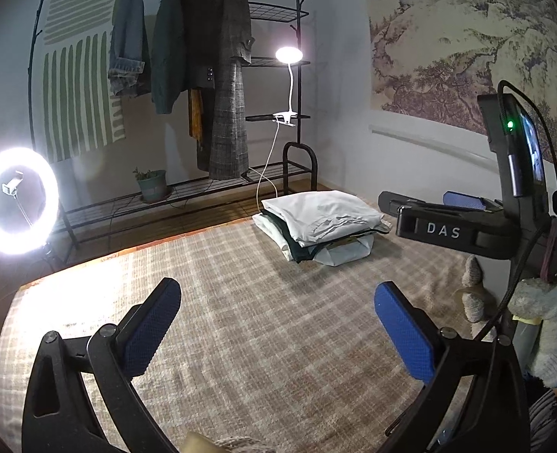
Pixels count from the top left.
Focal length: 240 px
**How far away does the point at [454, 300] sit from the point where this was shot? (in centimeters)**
I'd estimate 33.8 centimeters.

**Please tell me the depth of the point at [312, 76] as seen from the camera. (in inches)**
That's 57.4 inches.

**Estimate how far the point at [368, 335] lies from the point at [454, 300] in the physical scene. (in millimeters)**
roughly 200 millimeters

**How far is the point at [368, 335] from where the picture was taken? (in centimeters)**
Roughly 31.0 centimeters from the viewpoint.

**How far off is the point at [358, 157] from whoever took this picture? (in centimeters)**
Maybe 136.8 centimeters.

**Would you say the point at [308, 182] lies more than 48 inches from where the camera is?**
yes

